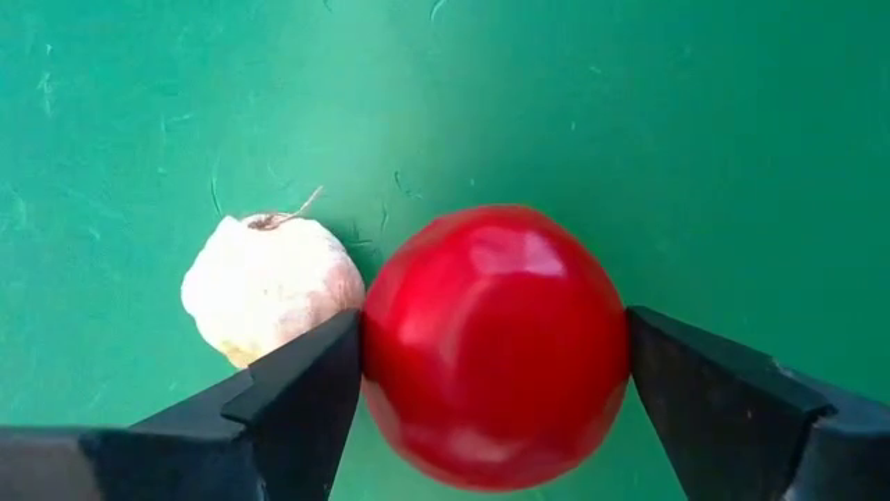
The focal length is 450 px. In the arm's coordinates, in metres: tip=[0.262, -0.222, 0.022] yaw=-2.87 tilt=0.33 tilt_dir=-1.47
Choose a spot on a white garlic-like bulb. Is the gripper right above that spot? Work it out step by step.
White garlic-like bulb: pixel (267, 284)
Going straight down, the gripper lands at: (490, 334)
Offset right in the image ≈ -0.051 m
Offset up in the image ≈ 0.013 m
Image right, in the arm's axes = (cos(yaw), sin(yaw)) = (cos(-2.87), sin(-2.87)) = (-0.963, -0.268)
Image up, in the arm's axes = (-sin(yaw), cos(yaw)) = (0.268, -0.963)
Move = offset right × image right + offset up × image up = -0.051 × (-0.963, -0.268) + 0.013 × (0.268, -0.963) = (0.053, 0.001) m
Target = tip + move = (0.262, -0.222) + (0.053, 0.001) = (0.315, -0.221) m
Distance to move = √(0.053² + 0.001²) = 0.053 m
Lined up (within 0.02 m)? 0.053 ≥ 0.02, so no
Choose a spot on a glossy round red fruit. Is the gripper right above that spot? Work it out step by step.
Glossy round red fruit: pixel (490, 343)
Going straight down, the gripper lands at: (490, 334)
Offset right in the image ≈ -0.003 m
Offset up in the image ≈ 0.003 m
Image right, in the arm's axes = (cos(yaw), sin(yaw)) = (cos(-2.87), sin(-2.87)) = (-0.963, -0.268)
Image up, in the arm's axes = (-sin(yaw), cos(yaw)) = (0.268, -0.963)
Move = offset right × image right + offset up × image up = -0.003 × (-0.963, -0.268) + 0.003 × (0.268, -0.963) = (0.004, -0.002) m
Target = tip + move = (0.262, -0.222) + (0.004, -0.002) = (0.266, -0.224) m
Distance to move = √(0.004² + (-0.002)²) = 0.004 m
Lined up (within 0.02 m)? 0.004 < 0.02, so yes
